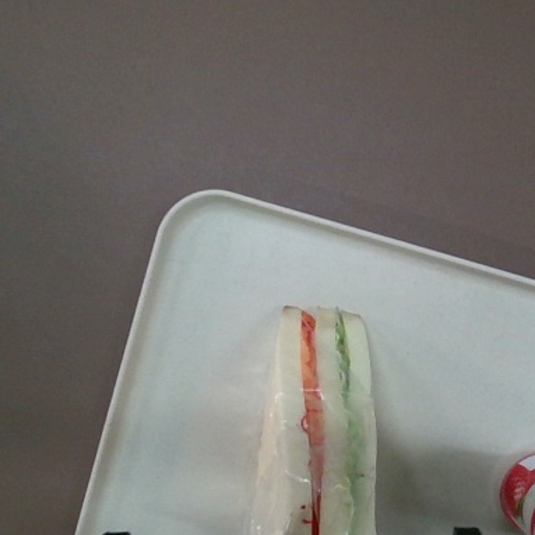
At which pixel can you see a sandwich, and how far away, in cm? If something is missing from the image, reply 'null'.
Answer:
(314, 470), 23.3 cm
